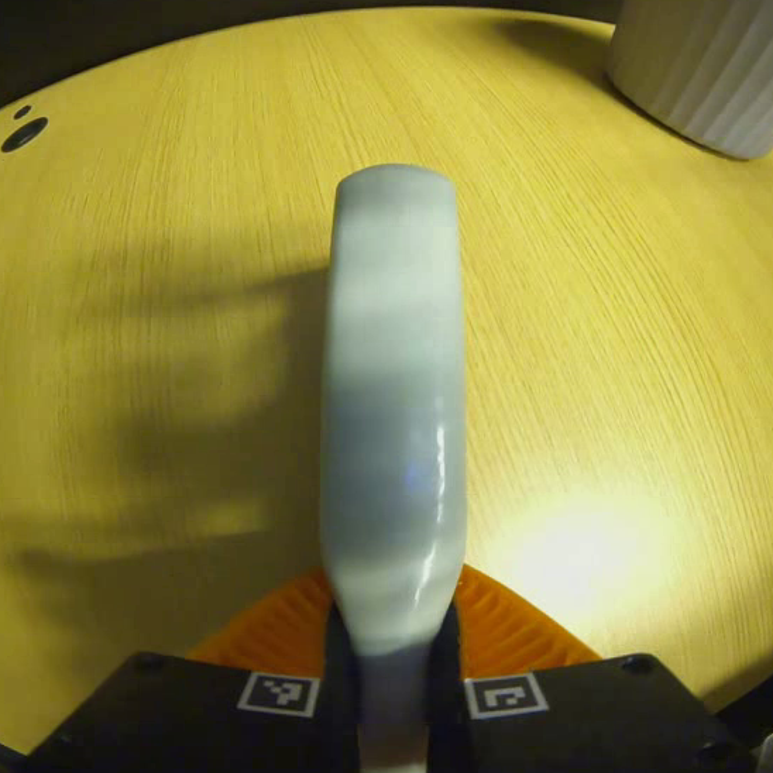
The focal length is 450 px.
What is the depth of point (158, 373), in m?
0.19
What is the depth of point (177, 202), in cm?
22.2
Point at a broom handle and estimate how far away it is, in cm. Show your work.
Location: (392, 408)
Endpoints: (320, 512), (466, 512)
Size in pixels = 466 − 320 = 146 px
True size ≈ 3.6 cm
Depth = focal length × true size ÷ size in pixels = 450 × 3.6 ÷ 146 = 11.1 cm
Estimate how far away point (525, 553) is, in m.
0.17
